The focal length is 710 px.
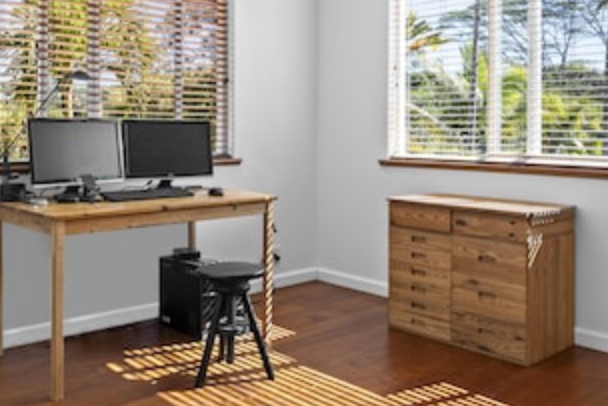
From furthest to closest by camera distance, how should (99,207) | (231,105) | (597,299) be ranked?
(231,105)
(597,299)
(99,207)

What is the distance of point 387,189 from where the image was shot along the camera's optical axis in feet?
16.2

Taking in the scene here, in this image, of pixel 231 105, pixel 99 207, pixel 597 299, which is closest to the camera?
pixel 99 207

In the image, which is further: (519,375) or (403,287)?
(403,287)

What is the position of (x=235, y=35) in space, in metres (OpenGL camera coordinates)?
(-0.47, 1.16, -4.74)

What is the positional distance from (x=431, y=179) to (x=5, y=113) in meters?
2.63

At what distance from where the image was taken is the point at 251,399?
10.4ft

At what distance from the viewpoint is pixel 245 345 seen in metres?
3.93

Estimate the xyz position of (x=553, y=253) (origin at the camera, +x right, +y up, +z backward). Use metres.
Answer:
(1.29, -0.25, -3.76)

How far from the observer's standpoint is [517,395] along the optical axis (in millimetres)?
3275

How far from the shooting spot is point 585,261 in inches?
154

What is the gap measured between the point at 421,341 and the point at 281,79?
2.11 meters

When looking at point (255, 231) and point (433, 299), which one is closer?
point (433, 299)

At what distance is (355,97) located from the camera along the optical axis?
509 centimetres

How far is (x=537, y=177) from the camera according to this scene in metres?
4.09

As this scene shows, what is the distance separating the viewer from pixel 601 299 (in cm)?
388

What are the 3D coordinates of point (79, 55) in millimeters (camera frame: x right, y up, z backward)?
(-1287, 848, -3926)

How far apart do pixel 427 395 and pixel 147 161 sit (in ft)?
6.35

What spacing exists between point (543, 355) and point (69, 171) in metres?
2.60

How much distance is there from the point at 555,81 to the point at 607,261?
40.9 inches

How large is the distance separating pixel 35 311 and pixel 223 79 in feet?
6.26

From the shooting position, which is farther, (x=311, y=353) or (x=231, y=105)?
(x=231, y=105)

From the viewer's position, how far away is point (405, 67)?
487 cm
